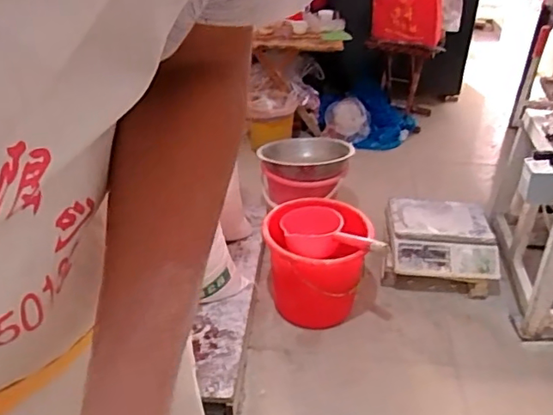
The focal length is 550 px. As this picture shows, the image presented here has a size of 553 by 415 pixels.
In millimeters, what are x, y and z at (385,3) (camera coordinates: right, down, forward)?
(548, -1024, 2724)

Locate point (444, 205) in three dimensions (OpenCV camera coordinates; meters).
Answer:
(0.606, -0.007, 1.979)

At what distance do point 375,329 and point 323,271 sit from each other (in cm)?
33.6

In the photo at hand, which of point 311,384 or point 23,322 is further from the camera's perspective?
point 311,384

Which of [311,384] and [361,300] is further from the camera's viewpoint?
[361,300]

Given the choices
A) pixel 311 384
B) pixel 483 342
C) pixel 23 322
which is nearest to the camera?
pixel 23 322

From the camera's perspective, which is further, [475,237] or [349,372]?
[475,237]

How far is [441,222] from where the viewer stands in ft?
6.205

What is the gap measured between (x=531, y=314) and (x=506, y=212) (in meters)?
0.478

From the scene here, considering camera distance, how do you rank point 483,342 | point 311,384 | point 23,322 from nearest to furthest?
1. point 23,322
2. point 311,384
3. point 483,342

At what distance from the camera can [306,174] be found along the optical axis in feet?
6.367

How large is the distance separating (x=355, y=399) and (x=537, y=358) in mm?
593

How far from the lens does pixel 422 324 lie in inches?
68.87

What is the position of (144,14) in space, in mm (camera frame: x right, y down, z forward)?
(-59, -86, 242)

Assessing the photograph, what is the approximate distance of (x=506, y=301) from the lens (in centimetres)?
179.0

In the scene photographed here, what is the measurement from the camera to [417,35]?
2.578 metres

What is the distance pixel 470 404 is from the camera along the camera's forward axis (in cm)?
151.7

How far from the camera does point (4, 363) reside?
31.6 centimetres

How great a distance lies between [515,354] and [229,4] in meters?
1.652

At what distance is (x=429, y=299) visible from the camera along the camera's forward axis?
181.1 cm

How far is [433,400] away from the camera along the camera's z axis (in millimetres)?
1531

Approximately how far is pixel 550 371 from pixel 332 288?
2.330 feet

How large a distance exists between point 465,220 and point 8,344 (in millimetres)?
1795
